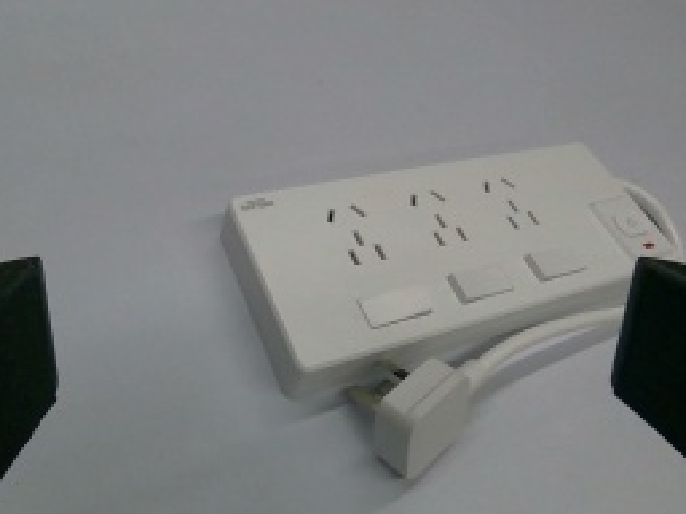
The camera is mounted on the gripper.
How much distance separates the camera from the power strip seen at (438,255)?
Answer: 10.3 in
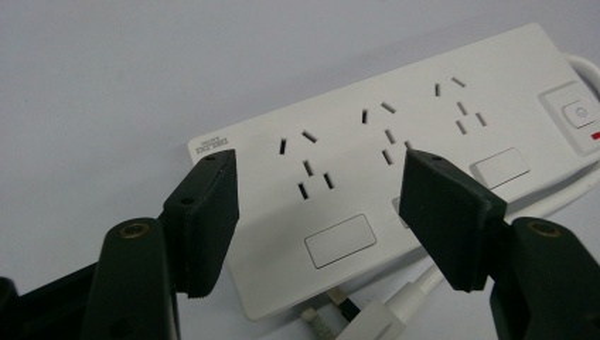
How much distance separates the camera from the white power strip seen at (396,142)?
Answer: 5.9 in
